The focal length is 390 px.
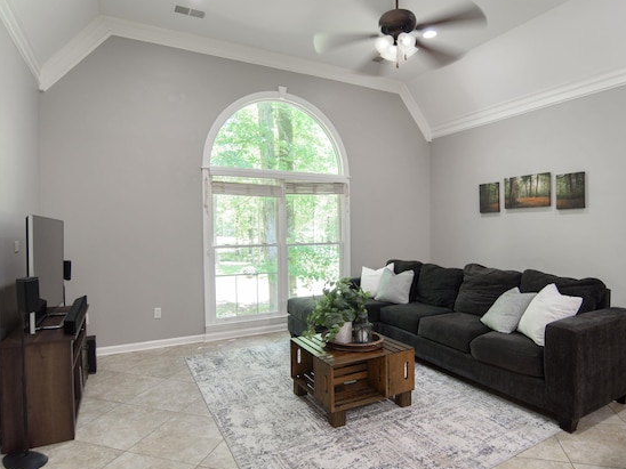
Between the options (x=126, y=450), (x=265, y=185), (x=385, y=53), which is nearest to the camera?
(x=126, y=450)

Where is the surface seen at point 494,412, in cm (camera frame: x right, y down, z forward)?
(128, 126, 268)

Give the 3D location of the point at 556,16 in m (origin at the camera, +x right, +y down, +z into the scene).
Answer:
(2.42, -2.17, 3.76)

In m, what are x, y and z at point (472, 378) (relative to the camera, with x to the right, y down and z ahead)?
(1.27, 1.14, 3.02)

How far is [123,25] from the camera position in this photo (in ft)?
13.6

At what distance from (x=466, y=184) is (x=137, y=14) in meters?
4.60

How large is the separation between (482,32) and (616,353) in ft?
11.5

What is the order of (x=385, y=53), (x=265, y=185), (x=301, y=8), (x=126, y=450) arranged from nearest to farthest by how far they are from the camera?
1. (x=126, y=450)
2. (x=385, y=53)
3. (x=301, y=8)
4. (x=265, y=185)

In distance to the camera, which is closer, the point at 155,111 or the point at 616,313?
the point at 616,313

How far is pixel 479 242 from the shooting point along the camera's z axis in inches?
213

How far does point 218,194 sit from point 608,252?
4367 mm

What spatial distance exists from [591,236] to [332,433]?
11.6 feet

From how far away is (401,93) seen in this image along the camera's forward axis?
5.91 metres

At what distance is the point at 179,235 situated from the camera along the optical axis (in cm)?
447

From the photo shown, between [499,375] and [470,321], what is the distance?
56cm

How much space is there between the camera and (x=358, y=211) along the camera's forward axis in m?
5.56

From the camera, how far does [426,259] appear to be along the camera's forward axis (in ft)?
20.3

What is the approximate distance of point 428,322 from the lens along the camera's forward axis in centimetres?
345

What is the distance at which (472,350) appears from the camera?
2.97m

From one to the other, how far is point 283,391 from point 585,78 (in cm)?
444

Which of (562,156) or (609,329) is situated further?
(562,156)

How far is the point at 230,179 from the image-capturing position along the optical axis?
474 centimetres
